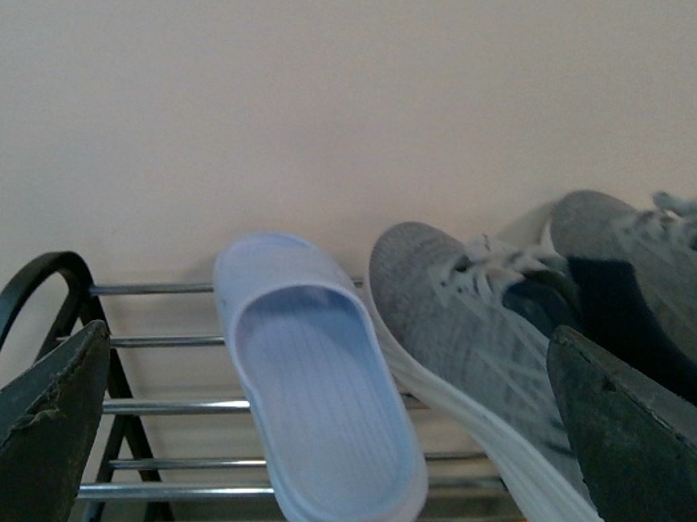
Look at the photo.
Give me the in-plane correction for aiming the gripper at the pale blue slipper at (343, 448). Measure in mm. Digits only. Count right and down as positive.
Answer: (22, 177)
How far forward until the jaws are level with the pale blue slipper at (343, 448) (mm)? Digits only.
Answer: 108
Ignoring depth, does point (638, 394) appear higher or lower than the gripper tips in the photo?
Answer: lower
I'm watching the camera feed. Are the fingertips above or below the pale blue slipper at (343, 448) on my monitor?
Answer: above
